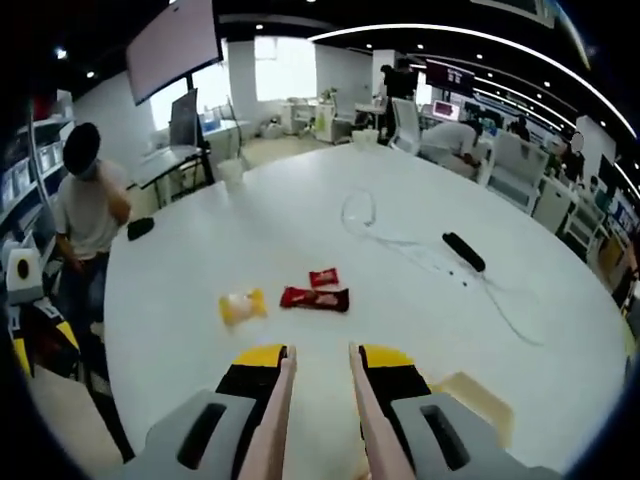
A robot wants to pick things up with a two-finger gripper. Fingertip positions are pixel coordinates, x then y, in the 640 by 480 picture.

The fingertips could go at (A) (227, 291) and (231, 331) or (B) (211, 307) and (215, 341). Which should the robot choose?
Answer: A

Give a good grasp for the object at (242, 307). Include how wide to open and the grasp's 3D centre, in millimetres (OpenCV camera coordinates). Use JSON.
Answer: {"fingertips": [[233, 292], [243, 324]], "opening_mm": 61, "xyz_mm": [-125, 87, 285]}

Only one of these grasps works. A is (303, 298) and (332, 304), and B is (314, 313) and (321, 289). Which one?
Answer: B

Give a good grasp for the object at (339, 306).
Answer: [[311, 314], [316, 288]]

